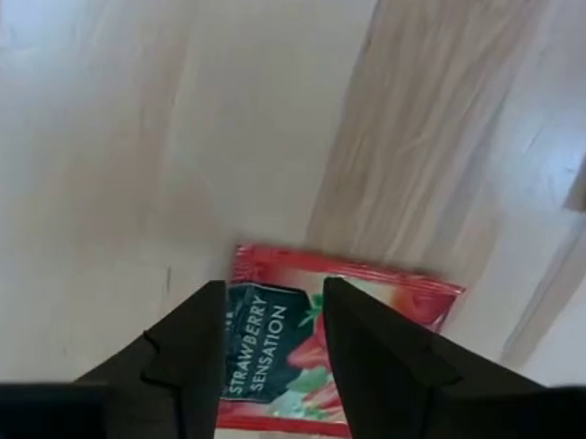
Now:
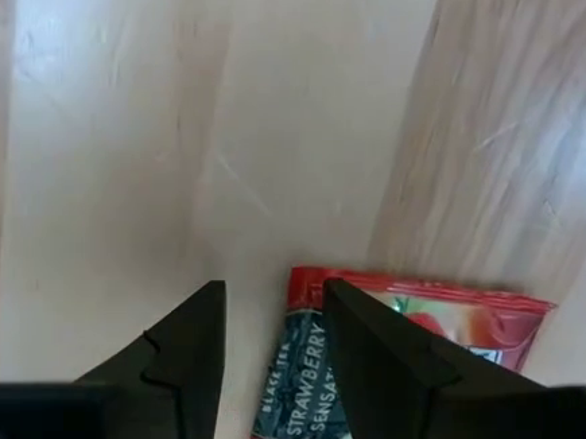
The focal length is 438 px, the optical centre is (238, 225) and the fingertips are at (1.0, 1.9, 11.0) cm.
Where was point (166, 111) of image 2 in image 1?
[131, 102]
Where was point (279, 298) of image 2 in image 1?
[224, 272]
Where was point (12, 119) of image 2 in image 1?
out of view
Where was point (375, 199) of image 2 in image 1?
[312, 191]
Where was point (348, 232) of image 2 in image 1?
[288, 218]
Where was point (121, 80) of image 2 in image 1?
[93, 71]
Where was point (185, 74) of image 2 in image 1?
[149, 69]
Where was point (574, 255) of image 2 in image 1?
[484, 247]
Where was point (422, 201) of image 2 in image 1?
[354, 194]
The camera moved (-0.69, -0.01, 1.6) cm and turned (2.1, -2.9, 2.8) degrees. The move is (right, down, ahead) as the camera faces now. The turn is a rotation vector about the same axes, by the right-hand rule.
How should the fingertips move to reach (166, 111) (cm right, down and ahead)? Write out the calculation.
Match in image 1: (131, 102)
Lens distortion: small
Corrected for the turn = (131, 102) rotated by (-2.1, 2.9, -2.8) degrees = (150, 125)
Disparity in x = 150 - 166 = -16 px
Pixels from centre = 150 - 238 = -88 px
Depth = (focal length * move right - pixels from centre * move ahead) / disparity = (438 * (-0.69) - (-88) * 1.6) / (-16) = (-302.22 - (-140.8)) / (-16) = -161.42 / (-16) = 10.1 cm
Right of the camera = (x - centre x) * depth / focal length = (166 - 238) * 10.1 / 438 = -1.7 cm
Down from the camera = (y - centre y) * depth / focal length = (111 - 225) * 10.1 / 438 = -2.6 cm
Offset = (right, down, depth) - fingertips = (-1.7, -2.6, 10.1) - (1.0, 1.9, 11.0) = (-2.7, -4.5, -0.9) cm
Between the fingers? no
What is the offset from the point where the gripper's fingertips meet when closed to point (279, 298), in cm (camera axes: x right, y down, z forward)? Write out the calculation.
Match in image 1: (224, 272)
Lens distortion: small
Corrected for the turn = (224, 272) rotated by (-2.1, 2.9, -2.8) degrees = (249, 288)
Disparity in x = 249 - 279 = -30 px
Pixels from centre = 249 - 238 = 11 px
Depth = (focal length * move right - pixels from centre * move ahead) / disparity = (438 * (-0.69) - 11 * 1.6) / (-30) = (-302.22 - 17.6) / (-30) = -319.82 / (-30) = 10.7 cm
Right of the camera = (x - centre x) * depth / focal length = (279 - 238) * 10.7 / 438 = 1.0 cm
Down from the camera = (y - centre y) * depth / focal length = (298 - 225) * 10.7 / 438 = 1.8 cm
Offset = (right, down, depth) - fingertips = (1.0, 1.8, 10.7) - (1.0, 1.9, 11.0) = (0.0, -0.1, -0.3) cm
Between the fingers? yes
